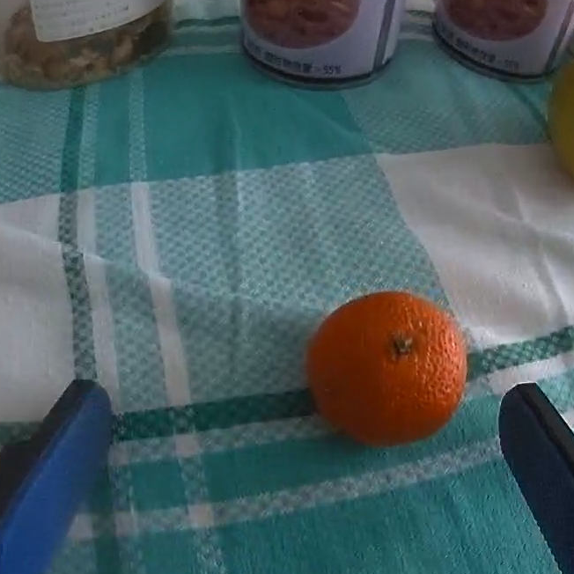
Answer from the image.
true width of the tangerine at [386, 362]: 3.4 cm
